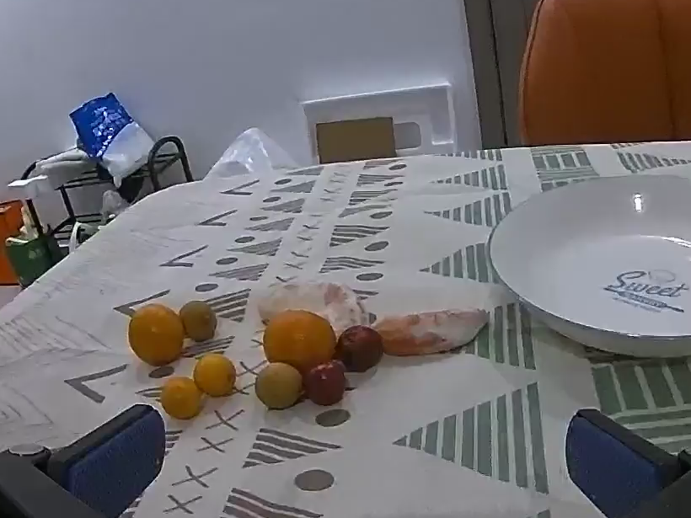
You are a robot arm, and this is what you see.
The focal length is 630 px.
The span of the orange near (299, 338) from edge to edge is 4cm.
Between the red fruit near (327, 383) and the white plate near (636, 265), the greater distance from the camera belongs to the white plate.
